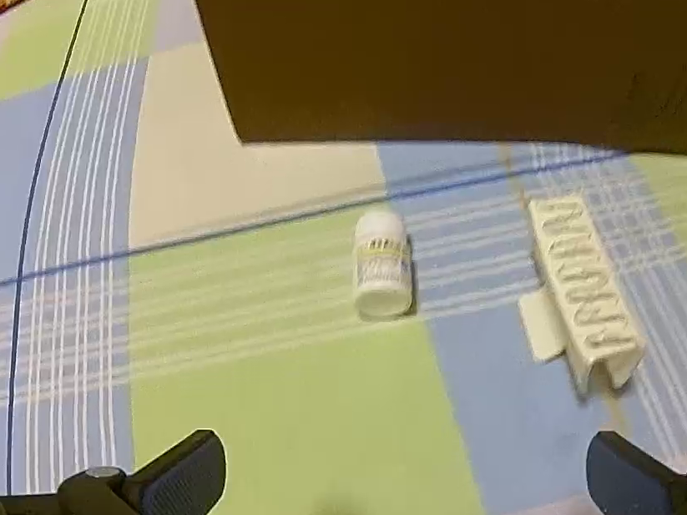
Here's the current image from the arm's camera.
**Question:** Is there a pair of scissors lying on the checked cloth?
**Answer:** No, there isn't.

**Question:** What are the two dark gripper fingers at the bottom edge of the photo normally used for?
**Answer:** Grasping and holding objects

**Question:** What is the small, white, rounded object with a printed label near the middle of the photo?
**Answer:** It is a small white bottle, like a pill bottle.

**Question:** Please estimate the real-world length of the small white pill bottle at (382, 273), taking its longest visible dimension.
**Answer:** I'd guess 54 mm.

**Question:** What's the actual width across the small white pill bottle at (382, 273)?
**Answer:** It measures about 26 mm.

